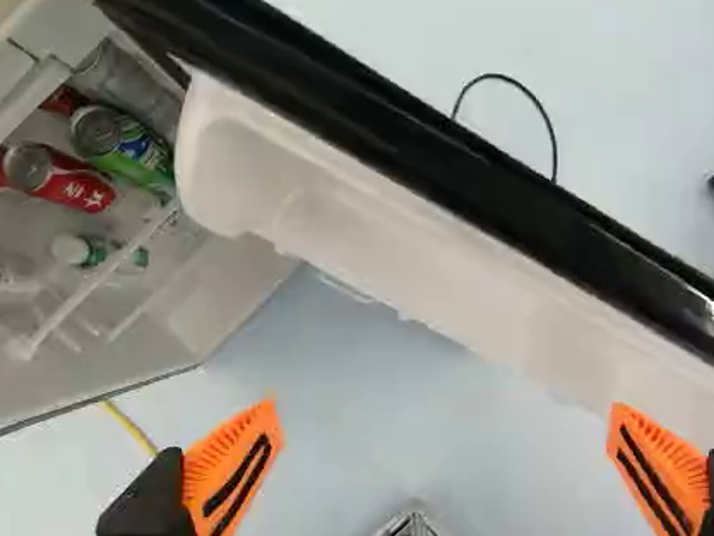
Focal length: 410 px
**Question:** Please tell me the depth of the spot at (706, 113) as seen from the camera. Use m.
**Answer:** about 0.955 m

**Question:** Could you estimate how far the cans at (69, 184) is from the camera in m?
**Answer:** about 0.548 m

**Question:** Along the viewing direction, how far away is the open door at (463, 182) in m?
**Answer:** about 0.183 m

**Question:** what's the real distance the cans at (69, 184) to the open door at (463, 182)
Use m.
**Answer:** about 0.518 m

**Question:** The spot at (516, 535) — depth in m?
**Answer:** about 0.897 m

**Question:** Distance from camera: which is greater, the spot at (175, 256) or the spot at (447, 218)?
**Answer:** the spot at (175, 256)

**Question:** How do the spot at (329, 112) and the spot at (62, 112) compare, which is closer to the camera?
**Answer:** the spot at (329, 112)

